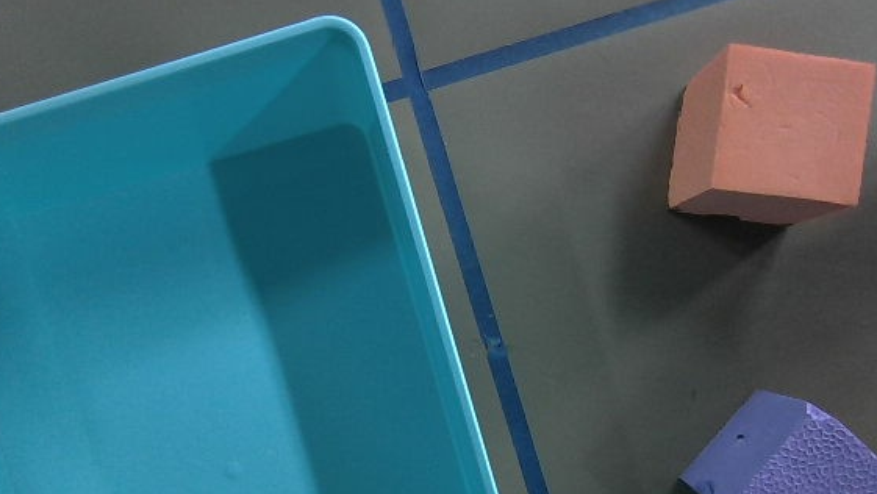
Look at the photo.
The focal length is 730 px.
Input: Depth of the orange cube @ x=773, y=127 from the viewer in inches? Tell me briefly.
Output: Somewhere near 12.0 inches.
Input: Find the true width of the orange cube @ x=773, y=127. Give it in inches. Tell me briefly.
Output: Maybe 3.2 inches.
